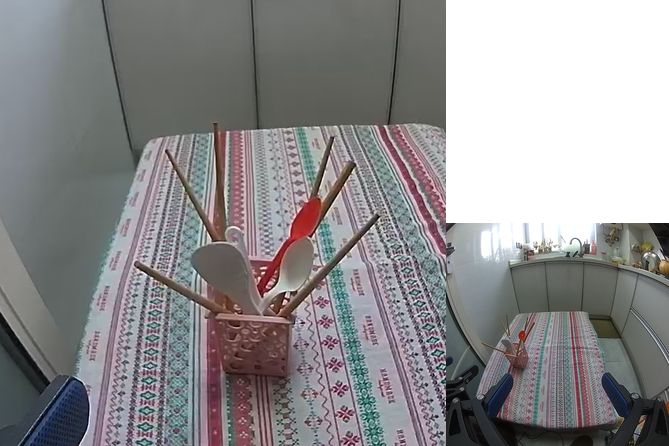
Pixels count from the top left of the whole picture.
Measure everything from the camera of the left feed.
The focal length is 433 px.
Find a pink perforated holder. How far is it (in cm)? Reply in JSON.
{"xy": [252, 343], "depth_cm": 39.7}
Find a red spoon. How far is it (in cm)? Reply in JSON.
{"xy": [302, 226], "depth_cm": 37.2}
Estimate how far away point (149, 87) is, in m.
1.158
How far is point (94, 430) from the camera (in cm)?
38.3
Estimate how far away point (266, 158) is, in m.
0.754
